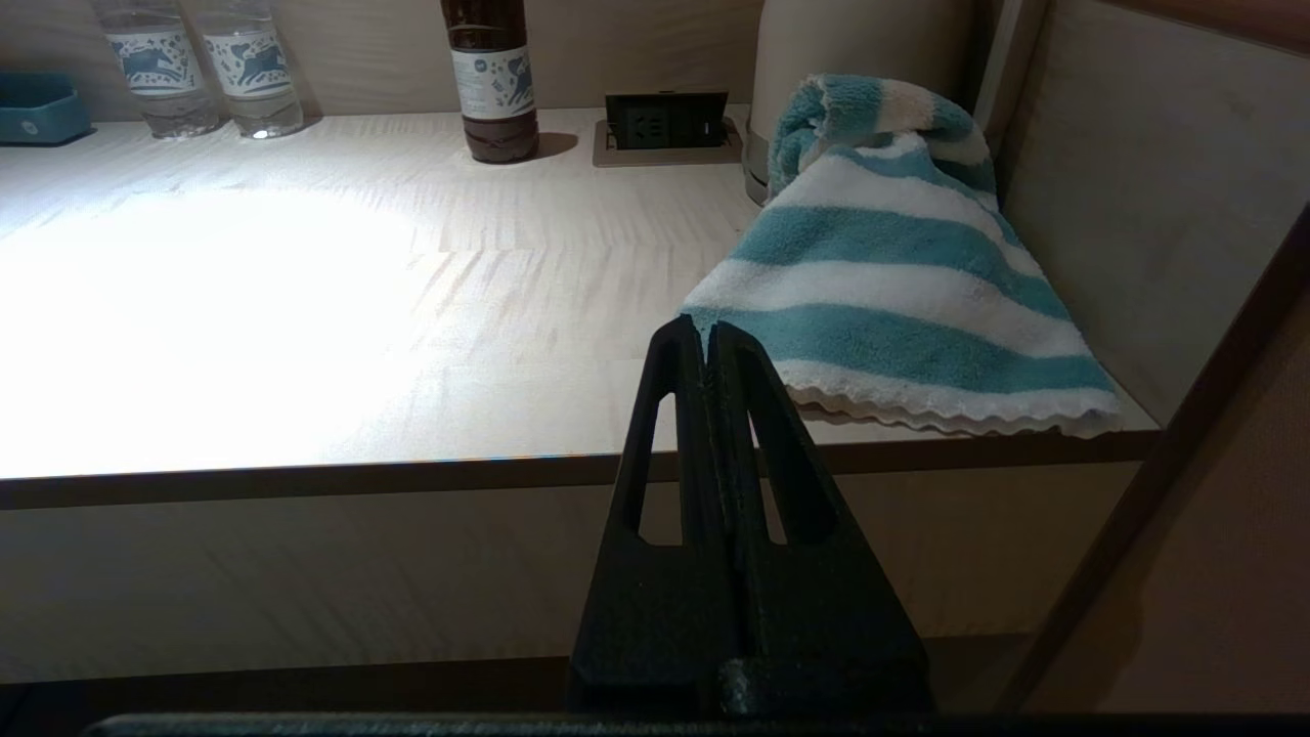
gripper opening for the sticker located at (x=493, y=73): 62 mm
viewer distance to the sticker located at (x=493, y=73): 539 mm
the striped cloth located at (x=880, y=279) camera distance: 298 mm
